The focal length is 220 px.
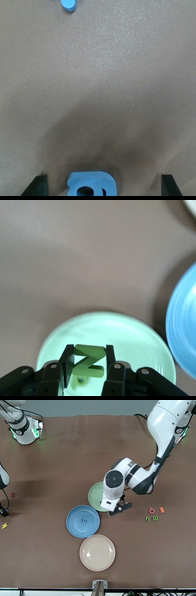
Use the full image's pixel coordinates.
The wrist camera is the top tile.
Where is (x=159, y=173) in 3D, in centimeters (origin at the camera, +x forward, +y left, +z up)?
(14.7, -4.3, -5.3)

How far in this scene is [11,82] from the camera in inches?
5.80

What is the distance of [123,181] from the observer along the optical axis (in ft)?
0.486

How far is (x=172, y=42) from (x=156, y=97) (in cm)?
3.8

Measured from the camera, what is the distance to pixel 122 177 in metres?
0.148

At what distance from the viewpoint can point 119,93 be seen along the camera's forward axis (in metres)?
0.145

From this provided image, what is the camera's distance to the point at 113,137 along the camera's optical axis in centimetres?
14.7

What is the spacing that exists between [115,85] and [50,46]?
0.049 m

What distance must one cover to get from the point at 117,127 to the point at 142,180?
4.1 cm

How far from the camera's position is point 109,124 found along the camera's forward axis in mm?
146

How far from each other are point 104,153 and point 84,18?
0.293 ft

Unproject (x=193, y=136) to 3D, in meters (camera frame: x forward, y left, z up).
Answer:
(0.144, -0.066, -0.026)

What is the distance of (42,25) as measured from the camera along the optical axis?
0.144m

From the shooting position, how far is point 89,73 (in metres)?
0.145

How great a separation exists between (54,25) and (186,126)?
11.0 cm

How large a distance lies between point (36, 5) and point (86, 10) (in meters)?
0.032

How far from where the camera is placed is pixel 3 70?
0.147 meters

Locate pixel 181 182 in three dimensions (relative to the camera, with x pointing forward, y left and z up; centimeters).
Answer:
(14.7, -5.8, -5.9)
